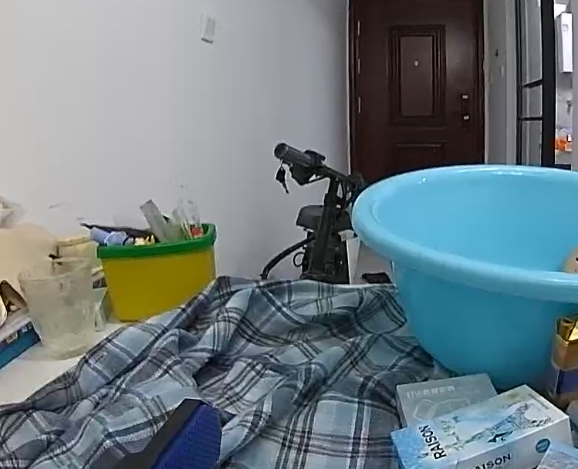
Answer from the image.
Query: Estimate depth: the spot at pixel (96, 419). Measure in cm.
Result: 27.3 cm.
Query: Estimate depth: the spot at pixel (311, 28). Measure in cm.
Result: 267.8 cm.
Query: Estimate depth: the spot at pixel (383, 342). Measure in cm.
Result: 37.8 cm.
Query: Estimate depth: the spot at pixel (69, 222). Measure in cm.
Result: 83.6 cm.
Query: Estimate depth: the spot at pixel (307, 286). Measure in cm.
Result: 50.2 cm.
Query: Estimate depth: the spot at pixel (478, 136). Measure in cm.
Result: 390.7 cm.
Query: What depth would a depth sensor at the camera report for the spot at pixel (346, 367) (cm)?
Result: 33.6 cm.
